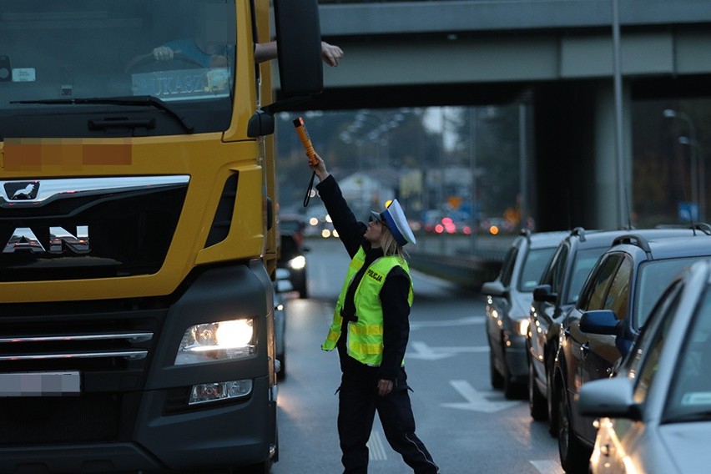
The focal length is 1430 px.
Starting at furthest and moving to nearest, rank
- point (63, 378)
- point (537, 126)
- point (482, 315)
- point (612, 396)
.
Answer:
point (537, 126)
point (482, 315)
point (63, 378)
point (612, 396)

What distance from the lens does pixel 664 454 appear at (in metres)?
4.60

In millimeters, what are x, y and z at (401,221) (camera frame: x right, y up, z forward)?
(265, 88, 8195)

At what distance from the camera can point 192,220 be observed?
7094 mm

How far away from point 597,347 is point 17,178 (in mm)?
3854

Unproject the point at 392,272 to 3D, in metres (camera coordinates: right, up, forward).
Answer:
(0.21, -0.20, 8.10)

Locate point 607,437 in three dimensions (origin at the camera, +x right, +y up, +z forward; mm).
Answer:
(985, -783, 5594)

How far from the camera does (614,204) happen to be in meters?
35.7

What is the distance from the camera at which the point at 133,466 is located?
22.6 ft

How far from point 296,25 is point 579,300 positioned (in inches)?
151

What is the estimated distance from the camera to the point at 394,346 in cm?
803

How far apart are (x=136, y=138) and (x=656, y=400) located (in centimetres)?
322

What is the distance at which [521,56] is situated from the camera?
33.6 meters

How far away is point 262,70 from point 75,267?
2440mm

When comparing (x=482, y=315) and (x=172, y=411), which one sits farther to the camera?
(x=482, y=315)

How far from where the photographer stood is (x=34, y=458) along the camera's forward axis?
691 centimetres

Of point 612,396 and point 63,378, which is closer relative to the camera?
point 612,396

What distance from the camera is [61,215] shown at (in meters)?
7.04

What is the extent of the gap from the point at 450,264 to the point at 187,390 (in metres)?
45.7

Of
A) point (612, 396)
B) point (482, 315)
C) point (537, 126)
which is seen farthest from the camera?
point (537, 126)

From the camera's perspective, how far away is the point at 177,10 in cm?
771

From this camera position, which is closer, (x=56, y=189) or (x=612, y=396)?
(x=612, y=396)

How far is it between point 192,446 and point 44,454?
0.71m
